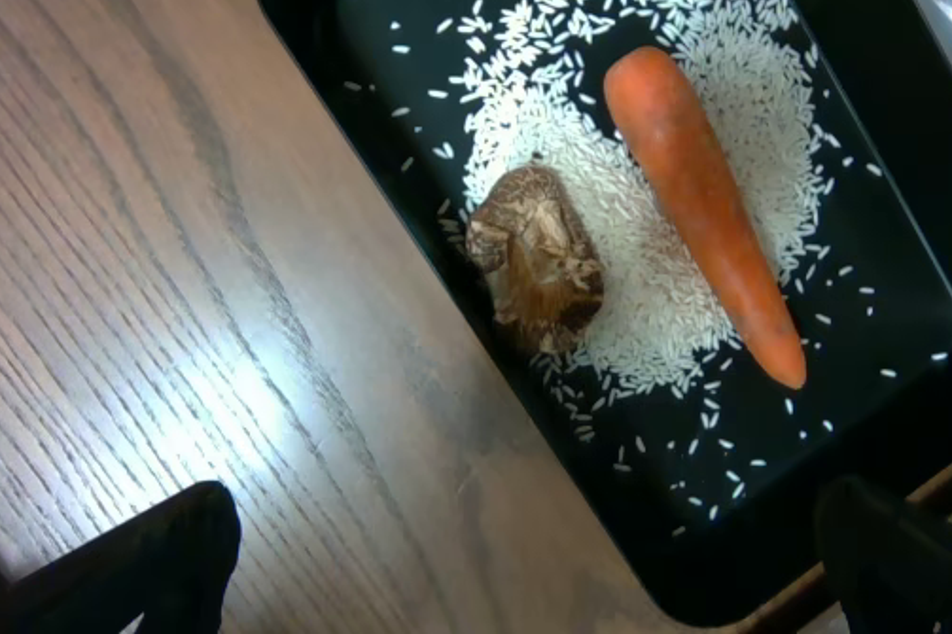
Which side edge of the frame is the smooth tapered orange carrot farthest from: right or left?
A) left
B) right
A
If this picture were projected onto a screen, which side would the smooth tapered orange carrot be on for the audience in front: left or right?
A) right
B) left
A
